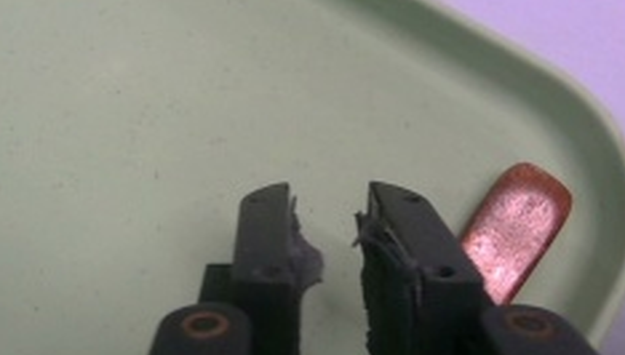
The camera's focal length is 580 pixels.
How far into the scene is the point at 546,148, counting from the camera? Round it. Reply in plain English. From where the picture was taken, the point at 546,148 is about 5 inches away.
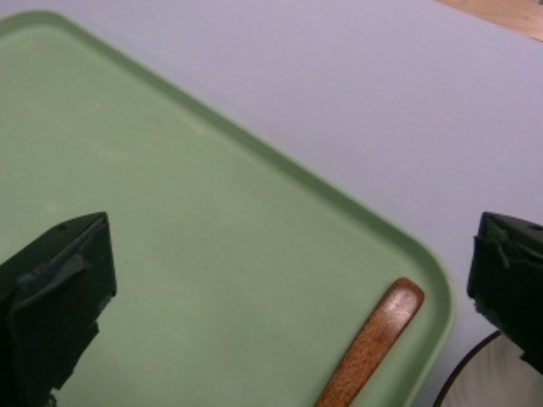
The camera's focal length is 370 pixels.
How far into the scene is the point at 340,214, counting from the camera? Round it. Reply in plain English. From where the picture was taken, the point at 340,214 is about 8 inches away.
